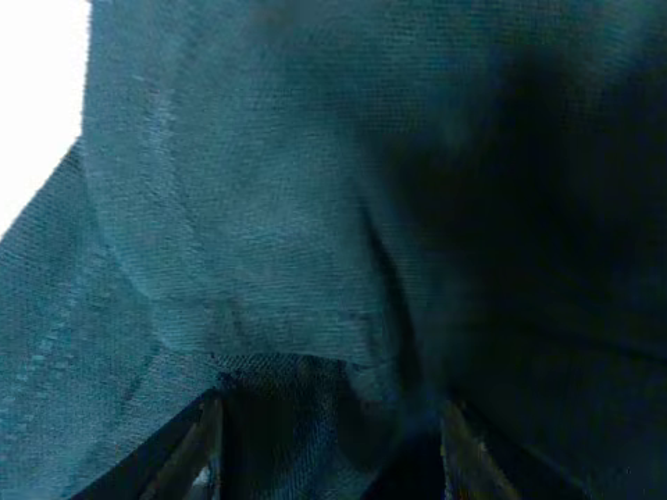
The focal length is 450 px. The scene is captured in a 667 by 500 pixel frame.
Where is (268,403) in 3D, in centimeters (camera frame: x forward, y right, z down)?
(9.9, -1.4, 3.4)

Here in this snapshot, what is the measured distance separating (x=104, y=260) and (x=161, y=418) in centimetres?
3.6

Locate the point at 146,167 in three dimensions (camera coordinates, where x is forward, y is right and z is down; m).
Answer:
(0.087, -0.036, -0.016)

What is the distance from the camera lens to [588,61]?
3.34 inches

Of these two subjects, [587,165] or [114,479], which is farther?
[587,165]

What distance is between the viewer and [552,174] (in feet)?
0.299

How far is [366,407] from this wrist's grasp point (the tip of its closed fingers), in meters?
0.009

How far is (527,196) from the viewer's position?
0.304ft

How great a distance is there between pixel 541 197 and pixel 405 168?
3.0cm

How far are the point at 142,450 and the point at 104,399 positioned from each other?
3.7 cm

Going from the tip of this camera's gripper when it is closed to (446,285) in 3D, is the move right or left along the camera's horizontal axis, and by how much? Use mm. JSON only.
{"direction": "right", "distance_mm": 24}

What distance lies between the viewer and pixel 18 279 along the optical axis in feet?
0.297

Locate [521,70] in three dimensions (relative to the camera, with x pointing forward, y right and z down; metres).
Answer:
(0.085, 0.036, -0.034)

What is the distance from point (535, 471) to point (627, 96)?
0.234 ft

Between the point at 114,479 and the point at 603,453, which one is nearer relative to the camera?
the point at 114,479

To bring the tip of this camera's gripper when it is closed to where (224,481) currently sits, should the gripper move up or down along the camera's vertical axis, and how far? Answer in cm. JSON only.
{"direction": "down", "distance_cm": 1.8}

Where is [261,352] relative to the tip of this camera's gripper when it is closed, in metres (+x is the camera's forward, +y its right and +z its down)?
(0.003, -0.016, -0.012)

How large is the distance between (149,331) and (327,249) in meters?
0.043

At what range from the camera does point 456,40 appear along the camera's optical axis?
82mm

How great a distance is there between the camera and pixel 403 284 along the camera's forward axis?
0.310ft

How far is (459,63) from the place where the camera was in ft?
0.274

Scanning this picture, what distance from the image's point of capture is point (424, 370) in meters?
0.101

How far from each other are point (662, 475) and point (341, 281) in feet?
0.276

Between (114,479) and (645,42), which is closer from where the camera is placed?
(114,479)

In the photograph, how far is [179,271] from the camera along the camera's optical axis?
0.303ft
